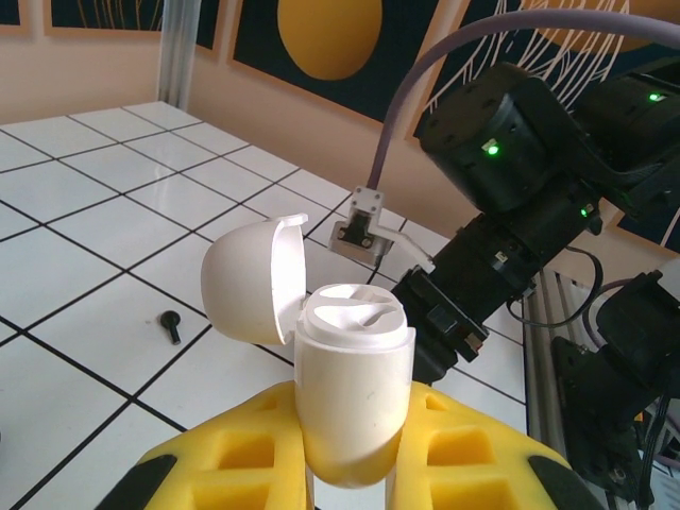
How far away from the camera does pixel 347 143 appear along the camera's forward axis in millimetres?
741

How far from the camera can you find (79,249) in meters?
0.40

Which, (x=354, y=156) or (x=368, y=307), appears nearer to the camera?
(x=368, y=307)

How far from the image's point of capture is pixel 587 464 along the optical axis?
37.2 cm

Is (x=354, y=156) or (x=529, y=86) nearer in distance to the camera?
(x=529, y=86)

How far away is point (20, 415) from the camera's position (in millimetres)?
262

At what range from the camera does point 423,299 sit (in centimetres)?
26.9

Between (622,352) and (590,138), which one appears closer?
(590,138)

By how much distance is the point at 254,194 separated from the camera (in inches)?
23.29

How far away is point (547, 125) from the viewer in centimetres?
22.9

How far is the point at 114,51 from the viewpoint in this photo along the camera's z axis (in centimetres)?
65.3

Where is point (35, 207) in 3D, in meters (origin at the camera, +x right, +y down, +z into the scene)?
(-0.306, -0.050, 0.422)

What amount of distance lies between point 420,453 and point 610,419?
17.59 inches

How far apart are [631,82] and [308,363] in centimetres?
29.5

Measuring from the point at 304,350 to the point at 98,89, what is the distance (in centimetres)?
74.8

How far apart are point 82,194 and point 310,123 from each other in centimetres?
40.7

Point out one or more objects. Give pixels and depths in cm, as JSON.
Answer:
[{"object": "black earbud", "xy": [167, 322], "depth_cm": 34.9}, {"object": "open white case", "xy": [351, 393], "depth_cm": 6.6}]

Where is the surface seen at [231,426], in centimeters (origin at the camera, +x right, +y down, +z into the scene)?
(-1.8, 2.9, 7.1)
